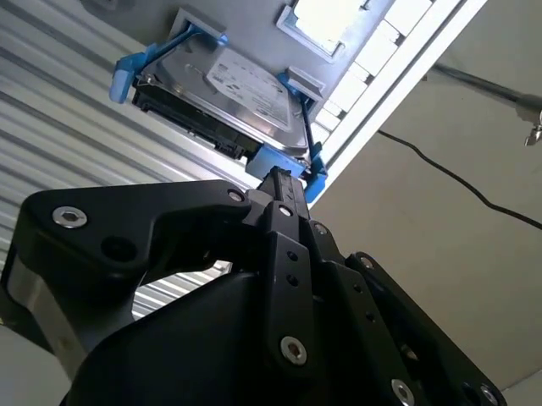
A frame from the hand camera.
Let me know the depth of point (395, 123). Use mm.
1158 millimetres

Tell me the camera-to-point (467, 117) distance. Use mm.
1153 millimetres

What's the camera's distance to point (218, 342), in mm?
69 millimetres

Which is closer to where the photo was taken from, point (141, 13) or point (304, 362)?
Point (304, 362)

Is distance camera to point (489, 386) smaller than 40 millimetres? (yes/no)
No

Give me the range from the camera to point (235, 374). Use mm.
64 millimetres

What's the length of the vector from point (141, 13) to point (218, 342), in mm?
294 millimetres

